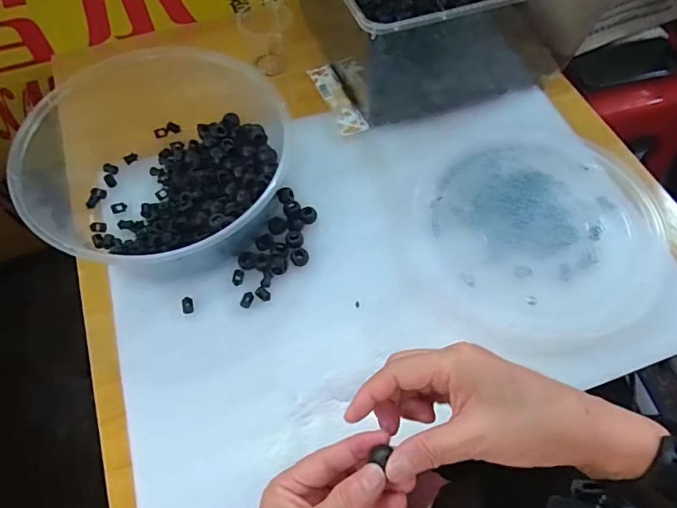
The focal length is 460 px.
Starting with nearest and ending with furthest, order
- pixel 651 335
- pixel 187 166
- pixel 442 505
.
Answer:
pixel 651 335 → pixel 187 166 → pixel 442 505

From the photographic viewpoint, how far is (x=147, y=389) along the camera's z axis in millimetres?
404

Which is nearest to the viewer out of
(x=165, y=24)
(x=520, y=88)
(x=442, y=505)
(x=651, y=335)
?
(x=651, y=335)

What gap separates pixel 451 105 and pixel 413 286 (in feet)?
0.796

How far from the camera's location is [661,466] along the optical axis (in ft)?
0.857

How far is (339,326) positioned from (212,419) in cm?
13.8

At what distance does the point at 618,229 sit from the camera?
47.3 centimetres

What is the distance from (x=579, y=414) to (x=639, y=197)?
328 millimetres

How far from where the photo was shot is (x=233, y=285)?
45.0 cm

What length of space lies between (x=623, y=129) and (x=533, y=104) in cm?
27.5

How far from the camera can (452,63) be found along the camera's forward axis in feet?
1.829

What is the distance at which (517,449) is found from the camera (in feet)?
0.874

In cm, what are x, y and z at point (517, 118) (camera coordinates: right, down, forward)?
(21.3, -16.2, 55.2)

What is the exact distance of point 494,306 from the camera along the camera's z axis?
438 millimetres

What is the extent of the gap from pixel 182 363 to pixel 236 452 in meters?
0.092

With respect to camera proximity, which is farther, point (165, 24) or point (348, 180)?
point (165, 24)

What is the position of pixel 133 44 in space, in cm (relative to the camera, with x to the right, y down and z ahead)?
(-29.2, -29.8, 65.8)

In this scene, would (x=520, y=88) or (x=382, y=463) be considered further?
(x=520, y=88)

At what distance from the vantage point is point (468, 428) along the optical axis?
0.272 meters

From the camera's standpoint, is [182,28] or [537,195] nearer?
[537,195]

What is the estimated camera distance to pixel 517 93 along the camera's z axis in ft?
1.872

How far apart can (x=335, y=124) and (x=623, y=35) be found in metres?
0.473

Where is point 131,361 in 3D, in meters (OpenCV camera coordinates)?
(-0.186, 0.097, 0.416)
